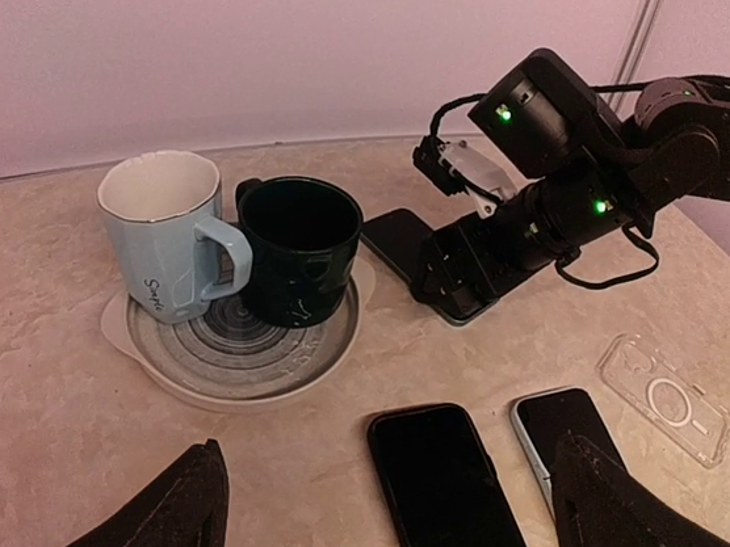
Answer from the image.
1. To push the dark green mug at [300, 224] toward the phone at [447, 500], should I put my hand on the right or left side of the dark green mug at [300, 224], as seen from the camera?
Left
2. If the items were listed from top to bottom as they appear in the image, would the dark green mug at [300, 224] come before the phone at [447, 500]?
Yes
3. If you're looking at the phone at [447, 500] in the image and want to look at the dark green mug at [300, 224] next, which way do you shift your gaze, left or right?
Left
